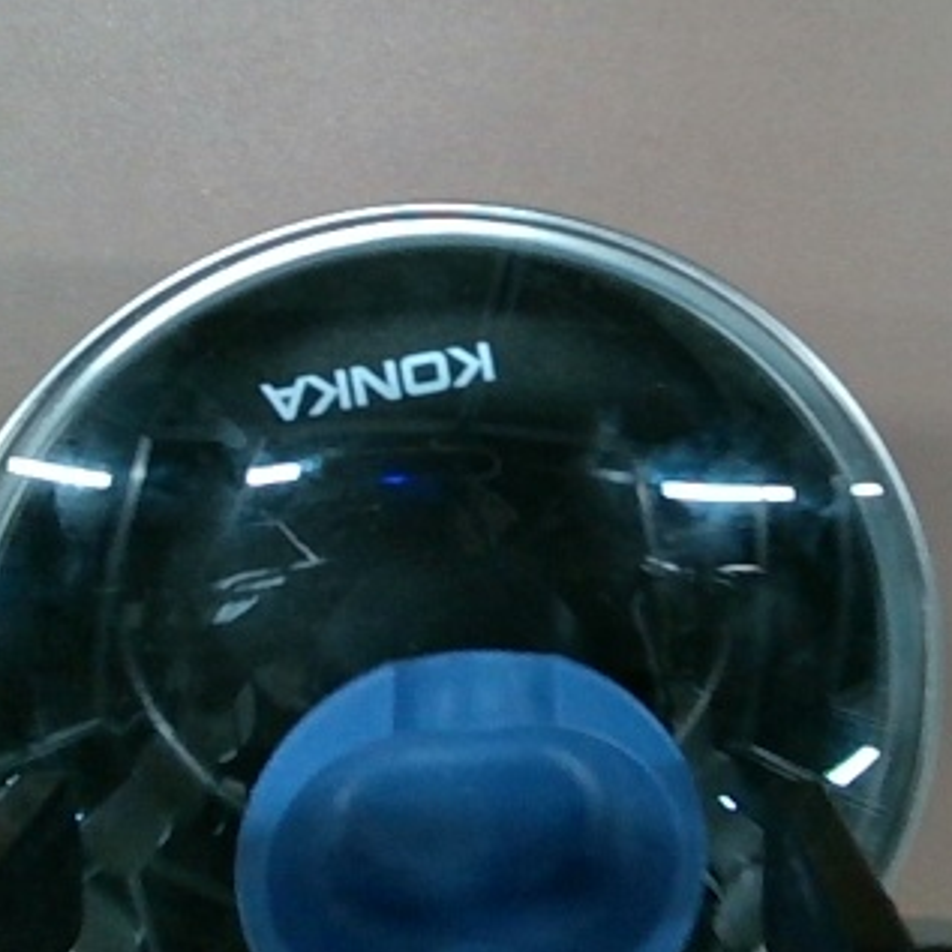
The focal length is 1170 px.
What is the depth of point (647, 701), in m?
0.191
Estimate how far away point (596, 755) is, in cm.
15.6
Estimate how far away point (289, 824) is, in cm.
15.1
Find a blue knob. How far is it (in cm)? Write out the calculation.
Location: (466, 863)
Edges: (234, 874), (707, 842)
Span in pixels = √((707 - 234)² + (874 - 842)²) = 474 px
True span ≈ 6.4 cm
Depth = focal length × true span / span in pixels = 1170 × 6.4 / 474 = 15.8 cm
